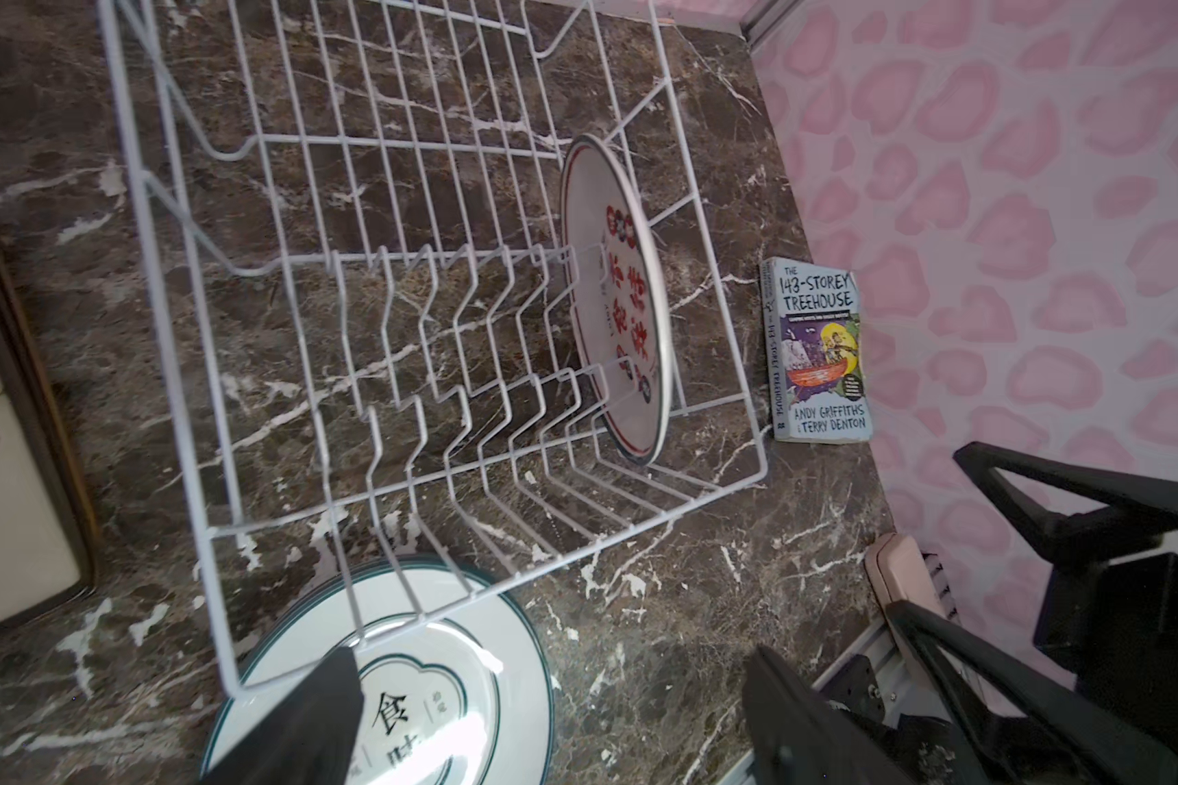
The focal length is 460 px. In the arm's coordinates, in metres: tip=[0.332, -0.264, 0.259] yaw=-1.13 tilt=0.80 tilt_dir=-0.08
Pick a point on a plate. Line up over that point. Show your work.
Plate: pixel (453, 738)
Spot straight below the gripper: (379, 569)
Error right in the image ≈ 0.056 m
Error up in the image ≈ -0.104 m
Image right, in the arm's axes = (cos(yaw), sin(yaw)) = (cos(-1.13), sin(-1.13)) = (0.427, -0.904)
Image up, in the arm's axes = (-sin(yaw), cos(yaw)) = (0.904, 0.427)
Move = error right × image right + error up × image up = 0.056 × (0.427, -0.904) + (-0.104) × (0.904, 0.427) = (-0.070, -0.095) m
Goal = tip + move = (0.332, -0.264) + (-0.070, -0.095) = (0.262, -0.359) m
Length of the move = √((-0.070)² + (-0.095)²) = 0.118 m
Lined up already (within 0.02 m)? 0.118 ≥ 0.02, so no
